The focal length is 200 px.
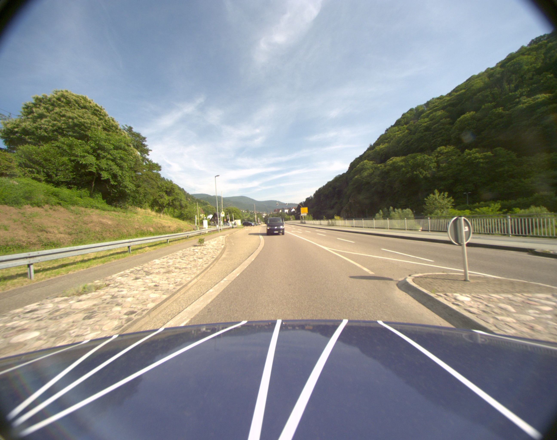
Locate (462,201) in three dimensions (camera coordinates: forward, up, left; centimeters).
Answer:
(7958, 837, -7431)

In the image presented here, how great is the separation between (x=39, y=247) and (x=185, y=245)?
11.1 meters

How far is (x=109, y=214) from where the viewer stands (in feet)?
79.0

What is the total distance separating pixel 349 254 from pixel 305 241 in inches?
240

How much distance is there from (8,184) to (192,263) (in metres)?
23.7

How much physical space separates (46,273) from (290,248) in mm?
9819

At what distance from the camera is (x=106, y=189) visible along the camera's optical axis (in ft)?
101

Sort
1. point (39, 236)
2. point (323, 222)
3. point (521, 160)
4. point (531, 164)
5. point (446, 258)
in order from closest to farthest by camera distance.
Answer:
1. point (446, 258)
2. point (39, 236)
3. point (323, 222)
4. point (531, 164)
5. point (521, 160)

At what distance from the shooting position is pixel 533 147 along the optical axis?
75415 mm

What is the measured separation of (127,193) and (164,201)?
386 inches

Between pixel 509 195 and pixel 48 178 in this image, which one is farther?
pixel 509 195

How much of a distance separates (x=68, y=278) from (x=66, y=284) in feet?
2.92

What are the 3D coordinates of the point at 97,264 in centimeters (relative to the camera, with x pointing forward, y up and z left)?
(778, -167, 723)

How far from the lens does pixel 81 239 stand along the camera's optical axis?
58.1 ft

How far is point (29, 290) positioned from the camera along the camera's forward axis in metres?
5.10

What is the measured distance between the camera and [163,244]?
45.5ft

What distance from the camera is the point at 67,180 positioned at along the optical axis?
23400mm

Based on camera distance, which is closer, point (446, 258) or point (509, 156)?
point (446, 258)

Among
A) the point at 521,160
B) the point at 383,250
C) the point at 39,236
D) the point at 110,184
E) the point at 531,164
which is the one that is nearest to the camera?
the point at 383,250

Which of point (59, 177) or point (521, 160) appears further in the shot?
point (521, 160)

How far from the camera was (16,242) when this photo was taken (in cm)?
1349

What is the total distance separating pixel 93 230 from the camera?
1951cm

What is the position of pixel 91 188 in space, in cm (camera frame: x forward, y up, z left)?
(2864, 495, 2761)
